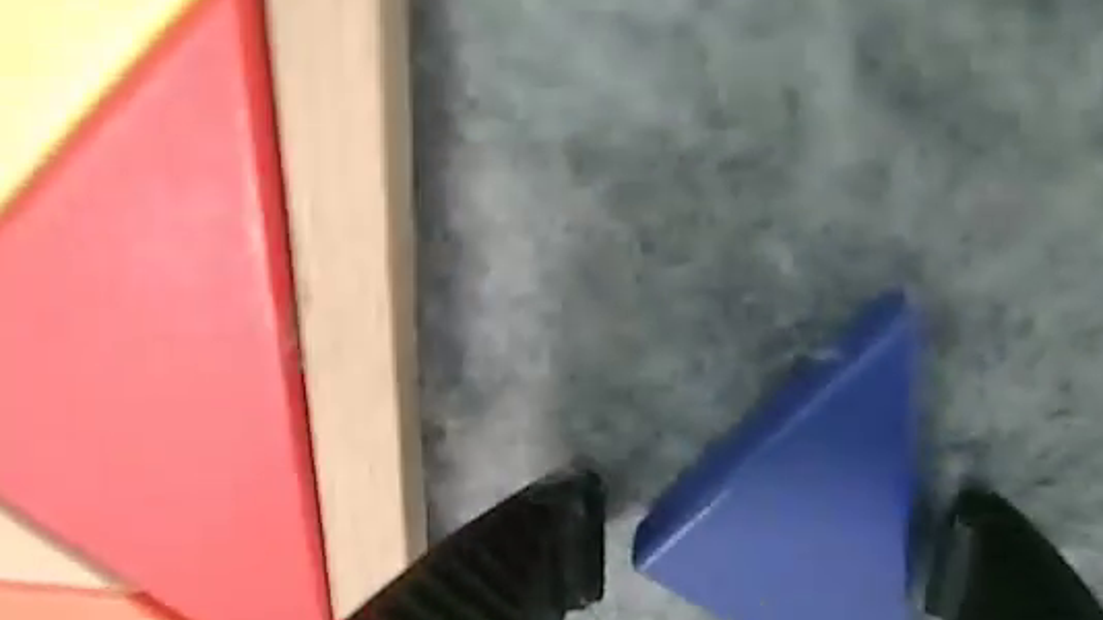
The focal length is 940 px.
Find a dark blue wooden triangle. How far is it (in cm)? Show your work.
Location: (808, 486)
Edge pixels: (670, 488), (914, 501)
Size in pixels = √((914 - 670)² + (501 - 488)²) = 244 px
Actual size ≈ 2.9 cm
Depth = focal length × actual size / size in pixels = 940 × 2.9 / 244 = 11.2 cm
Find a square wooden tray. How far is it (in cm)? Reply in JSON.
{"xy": [343, 153], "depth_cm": 8.6}
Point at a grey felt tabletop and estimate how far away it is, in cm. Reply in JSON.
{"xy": [829, 54], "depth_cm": 8.8}
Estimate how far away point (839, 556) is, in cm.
11.2
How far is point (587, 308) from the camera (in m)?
0.10
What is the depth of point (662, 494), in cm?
11.8
